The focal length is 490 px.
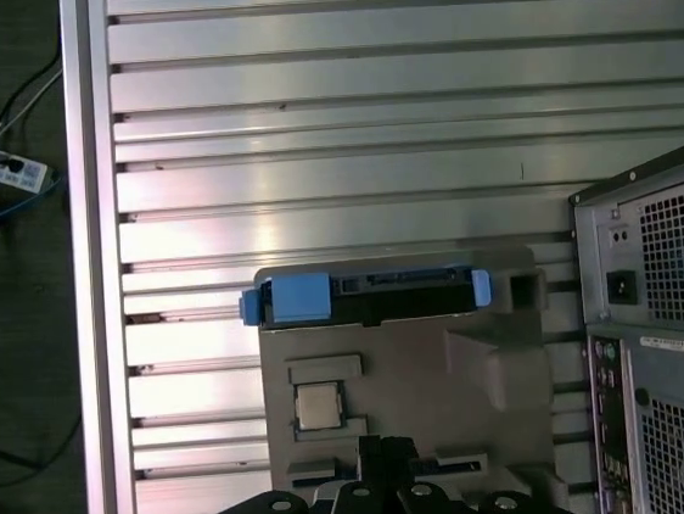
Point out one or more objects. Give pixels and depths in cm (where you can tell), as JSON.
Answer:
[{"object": "slatted metal bench", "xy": [331, 98], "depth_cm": 39.2}, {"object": "grey plastic holder", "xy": [476, 379]}]

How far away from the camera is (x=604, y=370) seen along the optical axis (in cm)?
34.6

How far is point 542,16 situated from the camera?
39.7cm

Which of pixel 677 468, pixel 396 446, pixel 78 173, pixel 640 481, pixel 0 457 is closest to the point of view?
pixel 396 446

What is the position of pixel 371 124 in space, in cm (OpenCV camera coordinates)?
(2.4, -10.5, 39.0)

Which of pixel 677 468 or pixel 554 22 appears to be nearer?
pixel 677 468

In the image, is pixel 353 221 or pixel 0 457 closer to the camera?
pixel 353 221

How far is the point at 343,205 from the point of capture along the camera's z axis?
0.385 meters

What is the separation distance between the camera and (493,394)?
0.234 m

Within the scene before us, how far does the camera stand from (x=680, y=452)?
270mm

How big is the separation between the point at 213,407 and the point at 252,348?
0.178ft

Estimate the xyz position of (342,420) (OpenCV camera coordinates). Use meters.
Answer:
(0.001, 0.121, 0.353)

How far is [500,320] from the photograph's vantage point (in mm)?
371

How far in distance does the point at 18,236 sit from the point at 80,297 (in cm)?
103.5

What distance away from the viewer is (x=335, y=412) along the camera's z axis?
1.158ft

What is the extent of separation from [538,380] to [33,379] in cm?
130.8

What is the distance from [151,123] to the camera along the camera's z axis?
1.279 feet

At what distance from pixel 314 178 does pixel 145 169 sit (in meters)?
0.135
